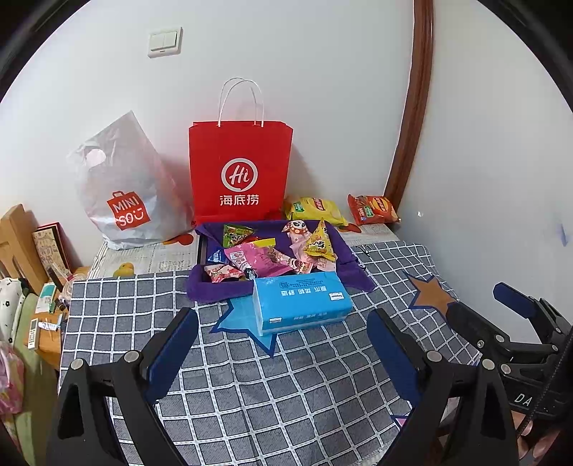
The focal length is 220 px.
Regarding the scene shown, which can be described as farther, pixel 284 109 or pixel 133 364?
pixel 284 109

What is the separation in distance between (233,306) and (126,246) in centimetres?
33.1

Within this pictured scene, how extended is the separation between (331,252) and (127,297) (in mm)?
435

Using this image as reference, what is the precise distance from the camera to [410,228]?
2.415ft

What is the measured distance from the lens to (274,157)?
0.473 meters

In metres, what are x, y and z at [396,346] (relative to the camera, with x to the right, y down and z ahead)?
(0.048, 0.041, 0.078)

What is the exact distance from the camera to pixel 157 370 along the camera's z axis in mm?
64

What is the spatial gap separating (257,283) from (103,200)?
398 mm

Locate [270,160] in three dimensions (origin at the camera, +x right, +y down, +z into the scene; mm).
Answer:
(-29, -203, 474)

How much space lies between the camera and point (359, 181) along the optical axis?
73.9cm

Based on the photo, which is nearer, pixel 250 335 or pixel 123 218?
pixel 250 335

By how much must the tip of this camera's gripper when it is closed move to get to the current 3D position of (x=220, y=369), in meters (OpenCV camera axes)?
(-0.094, 0.145, 0.158)

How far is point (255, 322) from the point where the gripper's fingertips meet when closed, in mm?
259

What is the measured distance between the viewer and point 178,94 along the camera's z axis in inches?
16.41

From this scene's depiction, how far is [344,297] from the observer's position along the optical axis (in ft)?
1.183

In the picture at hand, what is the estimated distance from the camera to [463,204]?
0.491m

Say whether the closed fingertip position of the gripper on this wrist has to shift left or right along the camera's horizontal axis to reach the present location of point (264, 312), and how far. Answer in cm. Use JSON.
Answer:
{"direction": "left", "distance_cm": 2.8}

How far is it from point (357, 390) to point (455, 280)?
0.524m

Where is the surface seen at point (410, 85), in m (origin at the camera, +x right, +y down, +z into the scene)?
(0.455, -0.586, 0.522)

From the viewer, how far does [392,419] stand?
23.7 centimetres

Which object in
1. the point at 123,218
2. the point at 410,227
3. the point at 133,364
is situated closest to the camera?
the point at 133,364

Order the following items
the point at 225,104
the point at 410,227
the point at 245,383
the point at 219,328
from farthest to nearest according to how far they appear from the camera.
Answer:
the point at 410,227
the point at 225,104
the point at 219,328
the point at 245,383

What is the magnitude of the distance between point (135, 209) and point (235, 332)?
34.8 centimetres

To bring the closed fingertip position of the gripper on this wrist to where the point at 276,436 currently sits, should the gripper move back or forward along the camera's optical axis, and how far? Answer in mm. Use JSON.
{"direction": "forward", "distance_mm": 87}

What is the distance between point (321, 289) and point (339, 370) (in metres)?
0.140

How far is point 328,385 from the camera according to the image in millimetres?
280

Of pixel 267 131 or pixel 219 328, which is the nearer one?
pixel 219 328
